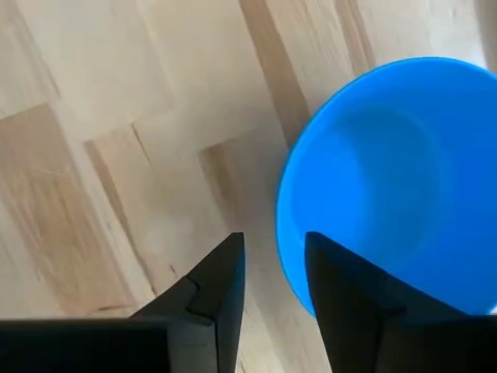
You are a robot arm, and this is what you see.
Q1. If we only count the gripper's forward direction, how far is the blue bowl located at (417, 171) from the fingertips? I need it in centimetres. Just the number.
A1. 7.7

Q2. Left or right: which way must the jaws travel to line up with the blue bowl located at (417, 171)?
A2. right

